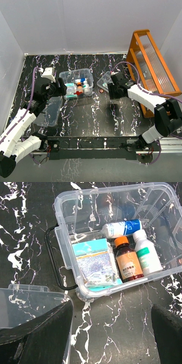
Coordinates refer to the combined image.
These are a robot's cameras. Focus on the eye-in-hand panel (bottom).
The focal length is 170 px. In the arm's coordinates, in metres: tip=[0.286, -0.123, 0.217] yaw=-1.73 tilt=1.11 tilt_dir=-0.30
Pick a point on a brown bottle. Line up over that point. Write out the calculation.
Brown bottle: pixel (127, 262)
Where the gripper would land: (85, 315)
Error right in the picture ≈ 0.075 m
Error up in the picture ≈ 0.104 m
Picture right, in the arm's axes = (cos(yaw), sin(yaw)) = (cos(-1.73), sin(-1.73)) = (-0.159, -0.987)
Picture up, in the arm's axes = (-sin(yaw), cos(yaw)) = (0.987, -0.159)
Move = error right * picture right + error up * picture up = 0.075 * (-0.159, -0.987) + 0.104 * (0.987, -0.159) = (0.091, -0.091) m
Goal = tip + move = (0.286, -0.123) + (0.091, -0.091) = (0.377, -0.214) m
Distance to move = sqrt(0.091^2 + (-0.091)^2) = 0.129 m
Lined up before moving (within 0.02 m)? 0.129 >= 0.02, so no
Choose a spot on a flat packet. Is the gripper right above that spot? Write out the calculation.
Flat packet: pixel (94, 262)
Where the gripper would land: (85, 315)
Error right in the picture ≈ 0.007 m
Error up in the picture ≈ 0.096 m
Picture right, in the arm's axes = (cos(yaw), sin(yaw)) = (cos(-1.73), sin(-1.73)) = (-0.159, -0.987)
Picture up, in the arm's axes = (-sin(yaw), cos(yaw)) = (0.987, -0.159)
Move = error right * picture right + error up * picture up = 0.007 * (-0.159, -0.987) + 0.096 * (0.987, -0.159) = (0.094, -0.022) m
Goal = tip + move = (0.286, -0.123) + (0.094, -0.022) = (0.380, -0.145) m
Distance to move = sqrt(0.094^2 + (-0.022)^2) = 0.097 m
Lined up (within 0.02 m)? 0.097 >= 0.02, so no
